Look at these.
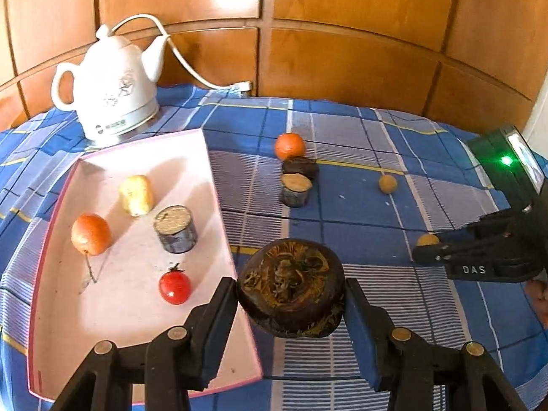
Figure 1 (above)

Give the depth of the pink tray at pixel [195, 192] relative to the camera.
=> about 27 cm
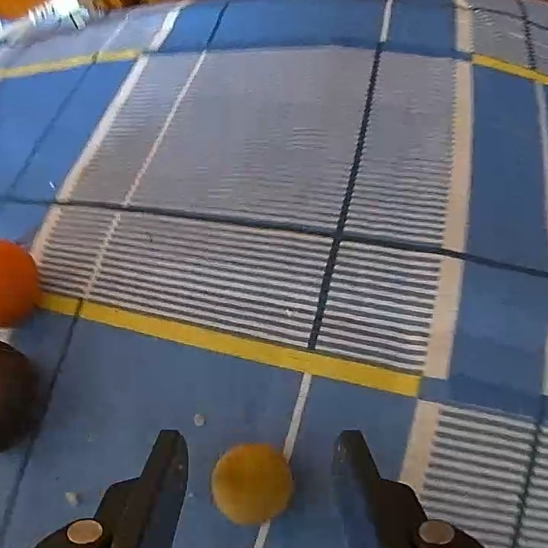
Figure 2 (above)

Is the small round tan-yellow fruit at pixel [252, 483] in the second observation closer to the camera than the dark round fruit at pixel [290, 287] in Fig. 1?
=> no
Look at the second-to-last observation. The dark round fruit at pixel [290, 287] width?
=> about 5 cm
